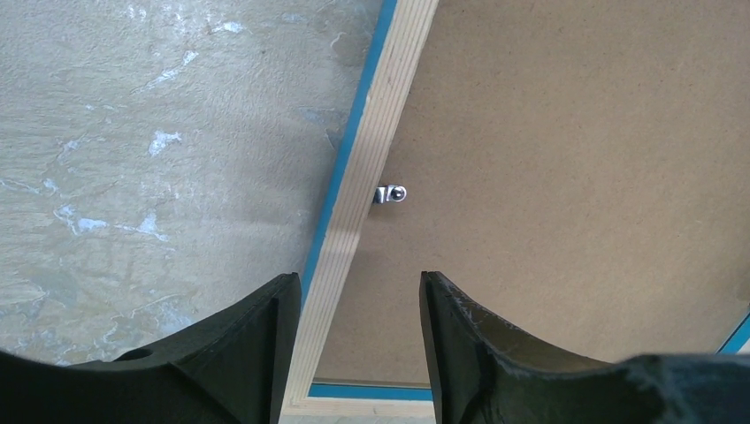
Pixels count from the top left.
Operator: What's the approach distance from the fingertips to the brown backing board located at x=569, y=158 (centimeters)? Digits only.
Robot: 6.3
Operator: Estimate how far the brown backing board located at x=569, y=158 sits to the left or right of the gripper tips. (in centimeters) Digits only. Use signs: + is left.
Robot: -10.0
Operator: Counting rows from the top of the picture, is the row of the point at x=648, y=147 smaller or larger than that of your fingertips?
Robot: smaller
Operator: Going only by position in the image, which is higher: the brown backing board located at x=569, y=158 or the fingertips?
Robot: the brown backing board located at x=569, y=158
